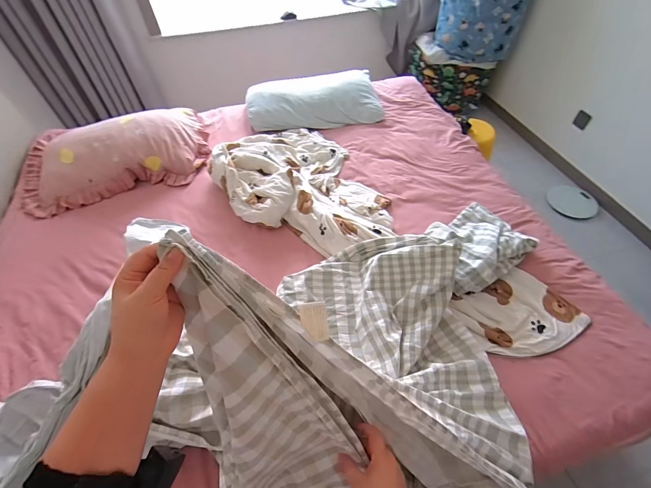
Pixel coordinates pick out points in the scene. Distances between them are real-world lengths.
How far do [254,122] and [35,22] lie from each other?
133.0 centimetres

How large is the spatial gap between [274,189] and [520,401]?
0.96m

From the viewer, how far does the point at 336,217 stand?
3.610ft

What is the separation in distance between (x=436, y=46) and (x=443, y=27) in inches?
4.59

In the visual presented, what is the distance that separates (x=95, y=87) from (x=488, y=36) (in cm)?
249.2

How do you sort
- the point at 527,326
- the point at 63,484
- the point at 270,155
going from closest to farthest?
the point at 63,484, the point at 527,326, the point at 270,155

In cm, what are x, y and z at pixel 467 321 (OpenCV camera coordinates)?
(40.5, 22.2, 92.0)

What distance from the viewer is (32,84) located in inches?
73.46

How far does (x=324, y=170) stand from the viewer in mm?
1392

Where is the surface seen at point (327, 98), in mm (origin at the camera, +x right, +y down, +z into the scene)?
(12, -711, 1597)

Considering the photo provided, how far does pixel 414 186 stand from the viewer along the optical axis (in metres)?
1.32

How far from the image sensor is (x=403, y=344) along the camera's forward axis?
830 millimetres

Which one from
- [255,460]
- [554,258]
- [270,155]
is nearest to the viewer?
[255,460]

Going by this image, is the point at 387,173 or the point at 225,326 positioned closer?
the point at 225,326

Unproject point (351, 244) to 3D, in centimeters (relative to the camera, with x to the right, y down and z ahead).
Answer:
(8.4, 0.0, 106.1)

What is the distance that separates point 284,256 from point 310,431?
0.69m

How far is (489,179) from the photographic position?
1.37 meters

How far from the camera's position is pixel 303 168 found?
1390 mm

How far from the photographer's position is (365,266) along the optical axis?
3.200 feet

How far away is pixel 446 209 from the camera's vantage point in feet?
4.09

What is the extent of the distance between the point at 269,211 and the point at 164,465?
2.838ft

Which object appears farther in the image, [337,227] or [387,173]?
[387,173]

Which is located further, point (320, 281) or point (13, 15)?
point (13, 15)
